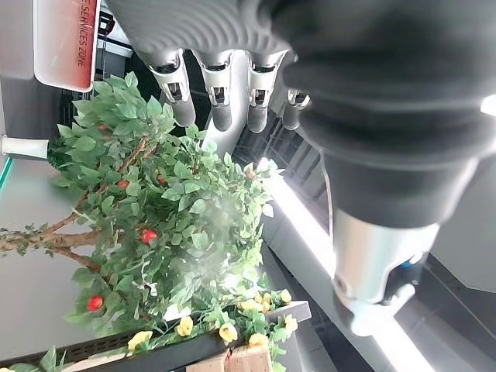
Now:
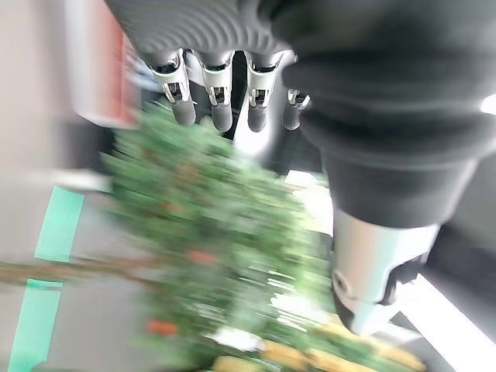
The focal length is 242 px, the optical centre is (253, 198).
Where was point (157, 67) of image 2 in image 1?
on the gripper
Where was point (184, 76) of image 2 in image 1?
on the gripper
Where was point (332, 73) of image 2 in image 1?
on the gripper
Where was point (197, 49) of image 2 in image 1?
on the gripper
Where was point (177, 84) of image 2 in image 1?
on the gripper
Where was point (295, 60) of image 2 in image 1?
on the gripper
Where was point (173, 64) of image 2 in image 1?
on the gripper
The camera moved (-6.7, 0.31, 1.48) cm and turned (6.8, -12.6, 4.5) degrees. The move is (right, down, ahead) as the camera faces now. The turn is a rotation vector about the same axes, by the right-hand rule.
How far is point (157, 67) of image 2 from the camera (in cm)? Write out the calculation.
In image 1: it moves with the camera, so can't triangulate
Estimated depth: about 11.8 cm
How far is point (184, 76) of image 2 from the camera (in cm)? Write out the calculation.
In image 1: it moves with the camera, so can't triangulate
Estimated depth: about 14.0 cm
